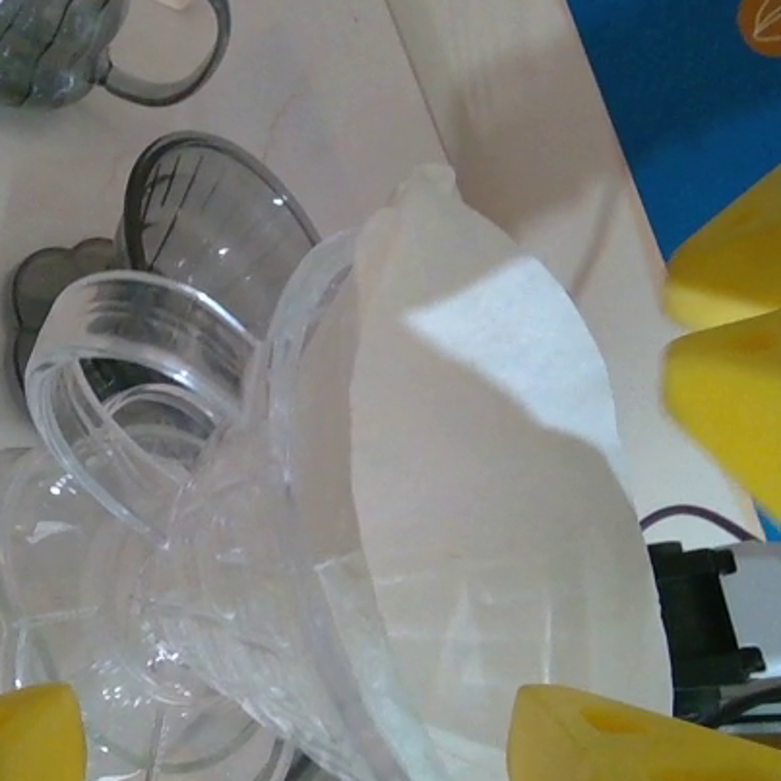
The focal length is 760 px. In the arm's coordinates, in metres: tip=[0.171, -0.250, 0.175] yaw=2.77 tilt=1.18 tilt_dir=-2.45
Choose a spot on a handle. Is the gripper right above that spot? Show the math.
Handle: at (126, 86)
Where the gripper would land: (298, 722)
Offset right in the image ≈ 0.041 m (measured parallel to the ground, though from here the point appears left of the landing spot)
Offset up in the image ≈ 0.269 m
Image right, in the arm's axes = (cos(yaw), sin(yaw)) = (cos(2.77), sin(2.77)) = (-0.932, 0.363)
Image up, in the arm's axes = (-sin(yaw), cos(yaw)) = (-0.363, -0.932)
Move = offset right × image right + offset up × image up = 0.041 × (-0.932, 0.363) + 0.269 × (-0.363, -0.932) = (-0.136, -0.236) m
Target = tip + move = (0.171, -0.250) + (-0.136, -0.236) = (0.035, -0.486) m
Length of the move = √((-0.136)² + (-0.236)²) = 0.272 m
Lined up (within 0.02 m)? 0.272 ≥ 0.02, so no
